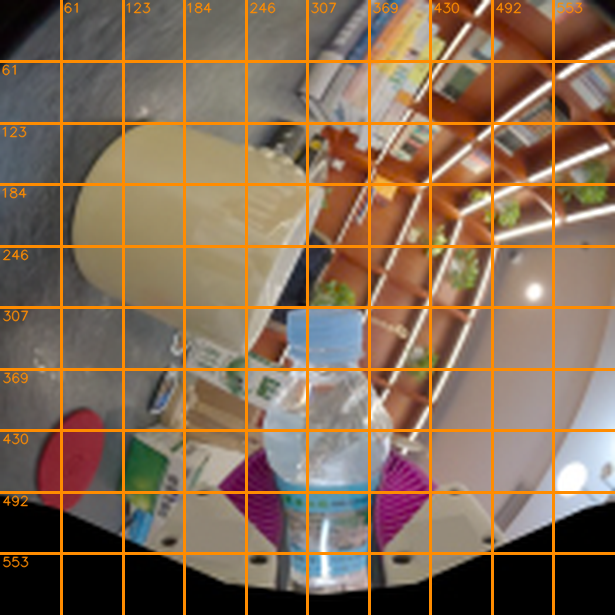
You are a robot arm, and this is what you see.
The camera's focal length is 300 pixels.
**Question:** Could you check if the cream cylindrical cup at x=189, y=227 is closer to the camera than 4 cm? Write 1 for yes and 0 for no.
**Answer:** 0

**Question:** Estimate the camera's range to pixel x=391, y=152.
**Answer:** 215.4 cm

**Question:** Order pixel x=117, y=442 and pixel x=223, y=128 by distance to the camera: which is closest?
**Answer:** pixel x=223, y=128

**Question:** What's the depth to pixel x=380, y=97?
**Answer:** 28.4 cm

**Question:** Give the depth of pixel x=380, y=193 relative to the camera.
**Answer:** 230.3 cm

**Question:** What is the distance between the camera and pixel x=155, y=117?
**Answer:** 10.1 cm

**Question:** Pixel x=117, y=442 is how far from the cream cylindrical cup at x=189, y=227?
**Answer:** 23.2 cm

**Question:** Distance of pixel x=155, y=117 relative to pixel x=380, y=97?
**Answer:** 29.2 cm

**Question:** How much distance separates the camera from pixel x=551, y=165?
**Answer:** 110.9 cm

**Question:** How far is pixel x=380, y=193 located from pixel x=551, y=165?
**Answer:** 143.7 cm

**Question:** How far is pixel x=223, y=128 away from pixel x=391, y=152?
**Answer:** 241.8 cm

